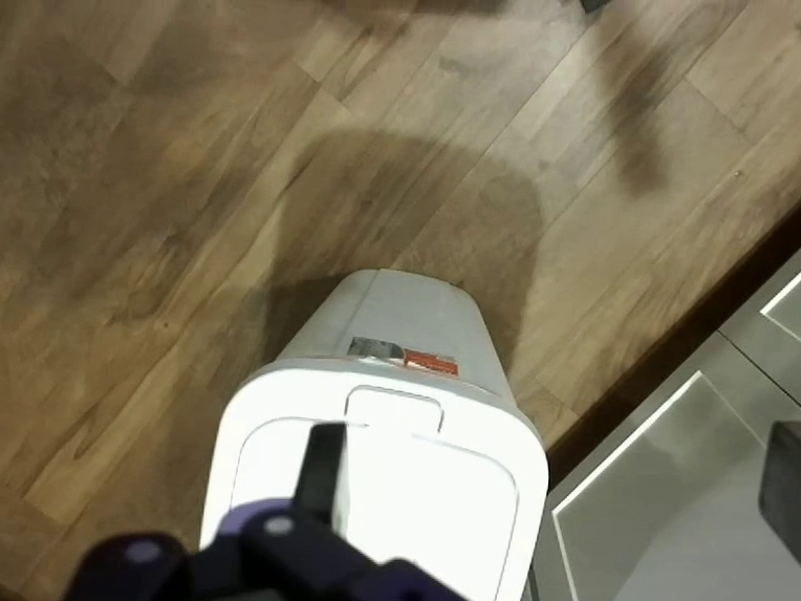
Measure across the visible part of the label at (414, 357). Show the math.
Physical size ≈ 11.2 cm
Opposite edges: (350, 344), (457, 367)
Apparent size = √((457 - 350)² + (367 - 344)²) = 109 px
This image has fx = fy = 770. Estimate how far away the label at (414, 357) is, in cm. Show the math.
Distance from the camera = focal length × physical size / apparent size = 770 × 11.2 / 109 = 79.1 cm
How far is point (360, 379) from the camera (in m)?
0.68
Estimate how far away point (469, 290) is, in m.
1.25
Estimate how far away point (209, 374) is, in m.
1.32
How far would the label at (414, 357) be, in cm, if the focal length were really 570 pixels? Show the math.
Distance from the camera = focal length × physical size / apparent size = 570 × 11.2 / 109 = 58.6 cm
